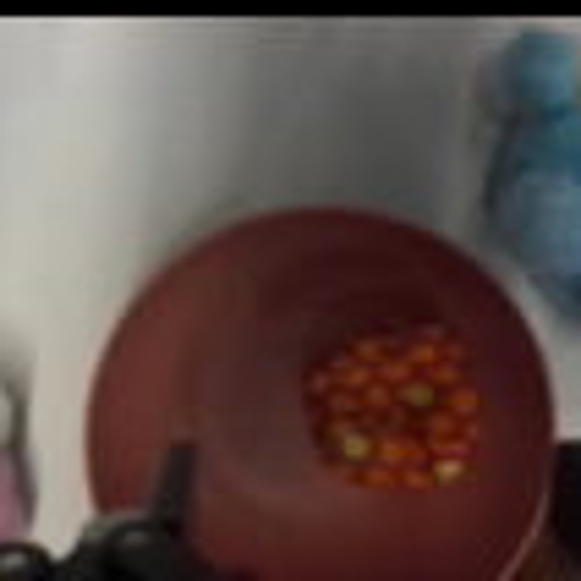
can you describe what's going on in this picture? a reddish bowl sits on a pale surface with a rounded orange, yellow and dark red patterned item inside it. a fuzzy blue object is at the upper right, and a bit of something pink shows at the left edge. dark gripper parts poke in from the bottom of the view.
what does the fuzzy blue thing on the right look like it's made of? soft plush or yarn-like fabric
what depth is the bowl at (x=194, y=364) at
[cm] Roughly 28.5 cm.
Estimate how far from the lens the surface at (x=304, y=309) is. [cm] Roughly 29.5 cm.
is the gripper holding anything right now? it doesn't look like it's holding anything, though one dark finger reaches over the reddish bowl.
